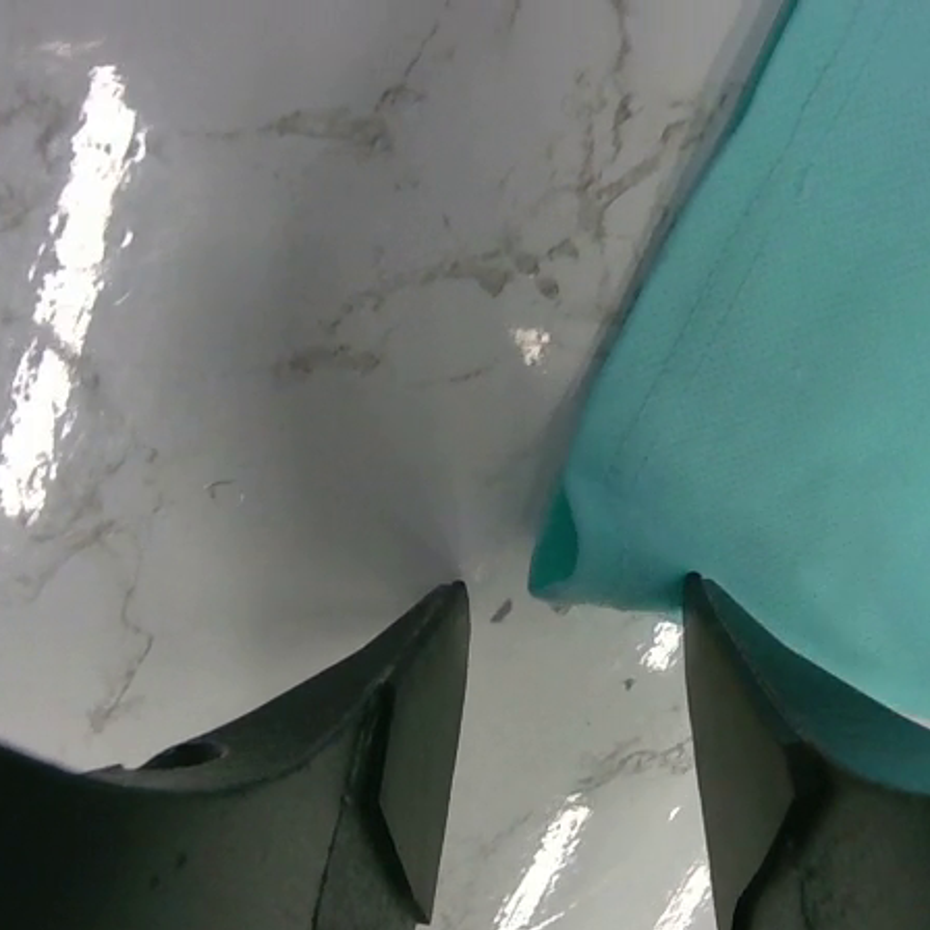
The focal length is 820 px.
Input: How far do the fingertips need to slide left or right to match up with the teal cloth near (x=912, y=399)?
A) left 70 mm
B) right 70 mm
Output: B
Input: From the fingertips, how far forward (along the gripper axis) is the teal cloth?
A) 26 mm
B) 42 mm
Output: B
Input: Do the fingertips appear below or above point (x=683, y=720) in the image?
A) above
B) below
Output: A
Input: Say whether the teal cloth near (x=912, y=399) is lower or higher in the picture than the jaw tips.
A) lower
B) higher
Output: B
